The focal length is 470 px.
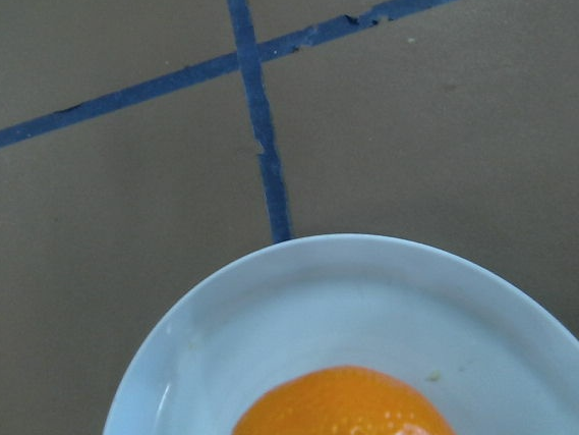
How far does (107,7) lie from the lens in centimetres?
24.4

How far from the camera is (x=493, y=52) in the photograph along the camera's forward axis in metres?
0.191

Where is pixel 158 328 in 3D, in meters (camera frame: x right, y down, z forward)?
(-0.051, 0.043, 0.182)

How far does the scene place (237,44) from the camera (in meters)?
0.221

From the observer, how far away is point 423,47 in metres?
0.199

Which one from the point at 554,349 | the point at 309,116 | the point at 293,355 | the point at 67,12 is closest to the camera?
the point at 554,349

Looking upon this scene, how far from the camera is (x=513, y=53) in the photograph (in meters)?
0.189

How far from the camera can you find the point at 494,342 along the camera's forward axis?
0.166 metres

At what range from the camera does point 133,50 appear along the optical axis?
0.235 metres

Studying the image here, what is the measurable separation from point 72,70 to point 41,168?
5.3 cm

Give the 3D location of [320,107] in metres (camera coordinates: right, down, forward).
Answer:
(0.013, -0.048, 0.205)

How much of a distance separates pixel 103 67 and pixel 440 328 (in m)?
0.200

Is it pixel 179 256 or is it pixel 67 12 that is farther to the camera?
pixel 67 12

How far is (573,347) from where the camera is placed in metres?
0.149

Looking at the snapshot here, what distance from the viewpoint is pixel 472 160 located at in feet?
0.609

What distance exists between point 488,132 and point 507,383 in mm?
94

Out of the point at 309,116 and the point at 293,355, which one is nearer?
the point at 293,355

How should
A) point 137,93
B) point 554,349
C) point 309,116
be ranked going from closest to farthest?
point 554,349
point 309,116
point 137,93

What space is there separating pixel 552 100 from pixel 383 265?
0.303ft

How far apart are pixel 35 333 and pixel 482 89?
0.226 m

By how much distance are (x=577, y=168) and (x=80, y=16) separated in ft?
0.803

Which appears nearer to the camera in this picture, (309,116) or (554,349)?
(554,349)

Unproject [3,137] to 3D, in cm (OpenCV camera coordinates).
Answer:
(-15.0, -4.2, 24.6)
